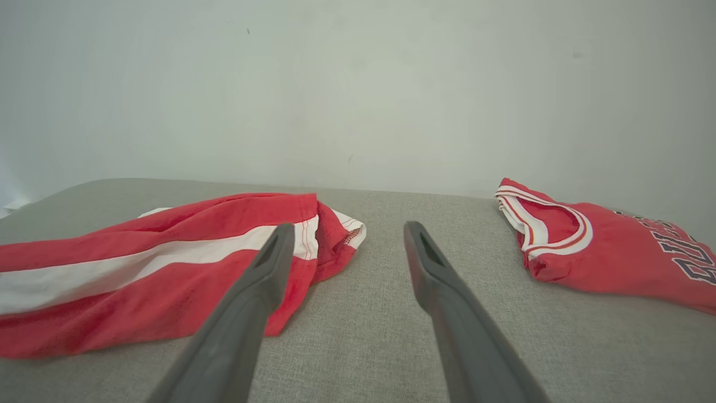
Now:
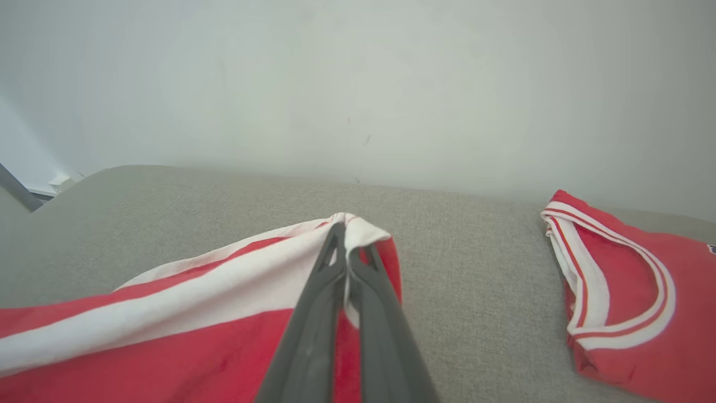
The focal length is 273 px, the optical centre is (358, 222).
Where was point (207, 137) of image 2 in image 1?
[198, 152]
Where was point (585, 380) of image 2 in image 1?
[540, 285]
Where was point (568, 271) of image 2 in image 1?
[517, 224]
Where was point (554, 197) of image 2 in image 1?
[501, 183]
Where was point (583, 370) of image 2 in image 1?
[537, 276]
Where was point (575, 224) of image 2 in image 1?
[518, 198]
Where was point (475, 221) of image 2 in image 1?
[445, 204]
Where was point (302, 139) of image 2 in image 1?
[291, 154]
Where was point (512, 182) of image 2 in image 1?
[469, 193]
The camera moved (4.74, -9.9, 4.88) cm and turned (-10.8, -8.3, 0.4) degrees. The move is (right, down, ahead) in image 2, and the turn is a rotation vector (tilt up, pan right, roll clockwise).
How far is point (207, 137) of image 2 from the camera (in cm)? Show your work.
Same point in image 1: (198, 152)
Lens distortion: small
Without the rotation = (198, 152) rotated by (10.8, 8.3, -0.4) degrees = (238, 102)
Parallax in y = 102 - 137 = -35 px
Pixels from centre = 102 - 222 = -120 px
Depth = (focal length * move down - pixels from centre * move ahead) / parallax = (273 * (-9.9) - (-120) * 4.88) / (-35) = (-2702.7 - (-585.6)) / (-35) = -2117.1 / (-35) = 60.5 cm
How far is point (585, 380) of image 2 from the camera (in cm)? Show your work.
Same point in image 1: (540, 285)
Lens distortion: too large to triangulate
Depth ~ 18.4 cm
